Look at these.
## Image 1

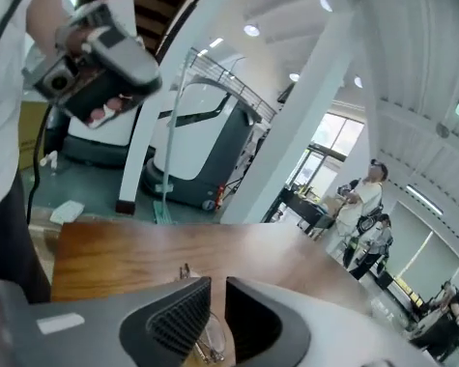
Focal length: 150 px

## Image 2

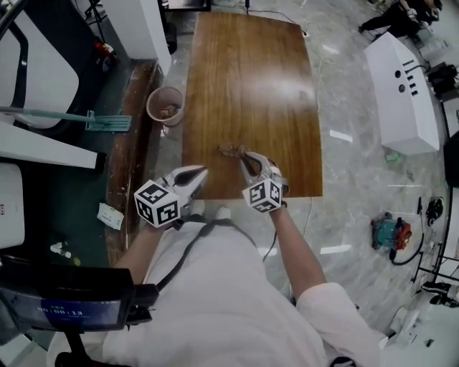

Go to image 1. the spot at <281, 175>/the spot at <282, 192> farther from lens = the spot at <282, 192>
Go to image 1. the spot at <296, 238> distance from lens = 64.1 cm
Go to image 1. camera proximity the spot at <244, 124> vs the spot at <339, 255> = the spot at <244, 124>
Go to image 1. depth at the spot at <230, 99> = 108.7 cm
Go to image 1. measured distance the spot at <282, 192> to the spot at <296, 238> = 93.1 cm
